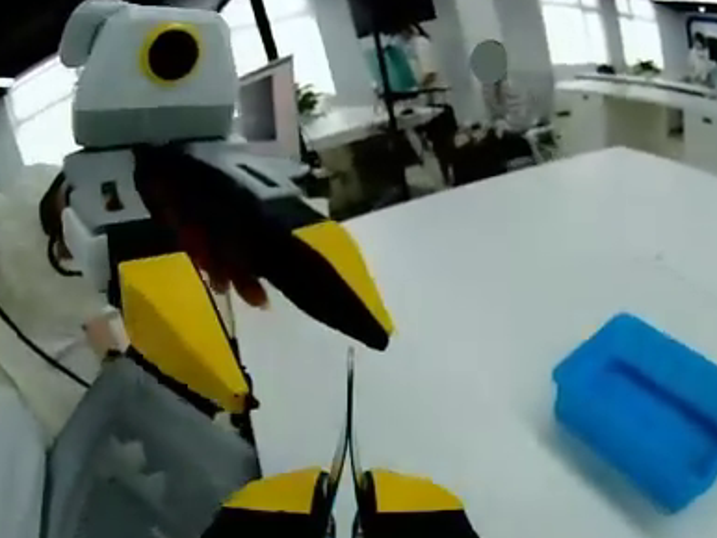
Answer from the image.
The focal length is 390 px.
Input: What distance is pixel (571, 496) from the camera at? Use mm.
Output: 228 mm
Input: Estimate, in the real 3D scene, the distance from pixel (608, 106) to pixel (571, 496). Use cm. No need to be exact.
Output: 329 cm
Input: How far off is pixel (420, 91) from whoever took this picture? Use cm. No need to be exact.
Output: 172 cm
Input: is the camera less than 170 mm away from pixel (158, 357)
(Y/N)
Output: Y
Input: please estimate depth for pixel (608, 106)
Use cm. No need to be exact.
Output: 250 cm
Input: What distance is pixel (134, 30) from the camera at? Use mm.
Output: 115 mm
